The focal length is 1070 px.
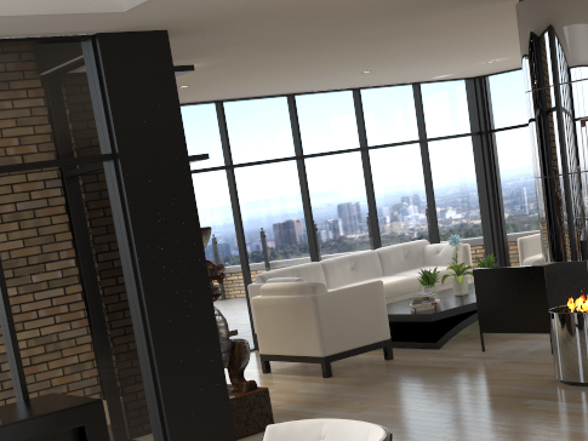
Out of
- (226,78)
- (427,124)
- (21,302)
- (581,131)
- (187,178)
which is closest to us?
(21,302)

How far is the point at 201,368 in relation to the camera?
6.79 m

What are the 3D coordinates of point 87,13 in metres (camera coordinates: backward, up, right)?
(-5.93, 1.08, -1.09)

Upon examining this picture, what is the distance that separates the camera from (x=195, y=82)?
9919 millimetres

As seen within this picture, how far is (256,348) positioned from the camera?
469 inches

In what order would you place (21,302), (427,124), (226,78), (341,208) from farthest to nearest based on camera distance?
(427,124) → (341,208) → (226,78) → (21,302)

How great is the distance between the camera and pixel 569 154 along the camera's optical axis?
740cm

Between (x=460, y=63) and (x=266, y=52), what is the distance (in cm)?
407

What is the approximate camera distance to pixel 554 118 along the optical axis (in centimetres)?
745

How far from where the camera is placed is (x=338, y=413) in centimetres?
784

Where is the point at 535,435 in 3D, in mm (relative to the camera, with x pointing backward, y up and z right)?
(-6357, -1288, 1459)

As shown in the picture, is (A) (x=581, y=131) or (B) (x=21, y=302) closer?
(B) (x=21, y=302)

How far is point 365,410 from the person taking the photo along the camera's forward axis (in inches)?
308

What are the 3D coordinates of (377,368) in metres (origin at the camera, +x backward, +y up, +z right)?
(-9.51, -1.32, 0.75)

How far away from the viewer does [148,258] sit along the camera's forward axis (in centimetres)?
662

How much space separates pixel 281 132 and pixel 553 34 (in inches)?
211

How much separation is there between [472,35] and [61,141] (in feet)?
14.9

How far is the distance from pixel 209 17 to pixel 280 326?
3.88 meters

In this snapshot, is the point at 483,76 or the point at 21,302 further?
the point at 483,76

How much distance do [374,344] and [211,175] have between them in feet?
10.0

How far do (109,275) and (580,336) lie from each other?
329 centimetres

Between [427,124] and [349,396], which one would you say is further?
[427,124]

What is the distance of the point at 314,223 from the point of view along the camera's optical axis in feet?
41.4
